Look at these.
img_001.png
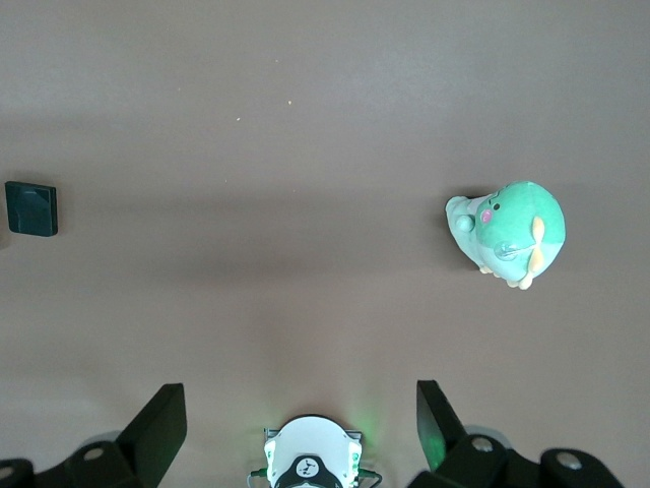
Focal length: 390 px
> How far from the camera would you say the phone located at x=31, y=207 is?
63.1 centimeters
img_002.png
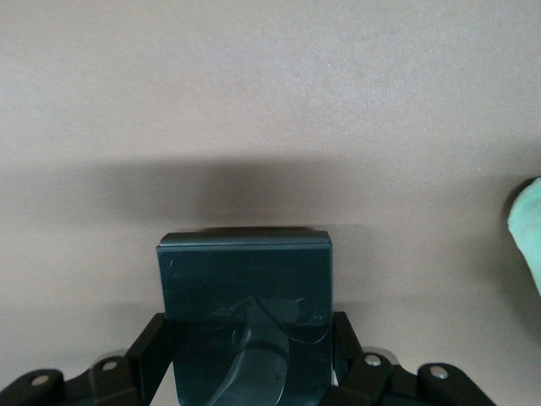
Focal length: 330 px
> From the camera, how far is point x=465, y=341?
16.1 centimeters
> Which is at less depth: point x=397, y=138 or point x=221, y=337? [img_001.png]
point x=397, y=138
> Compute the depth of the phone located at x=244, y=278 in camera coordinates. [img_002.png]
12.7 centimeters
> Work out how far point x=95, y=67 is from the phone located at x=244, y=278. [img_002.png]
10.9 centimeters
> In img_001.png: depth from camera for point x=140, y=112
60.1 centimeters
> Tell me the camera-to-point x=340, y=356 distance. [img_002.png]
12.9 centimeters
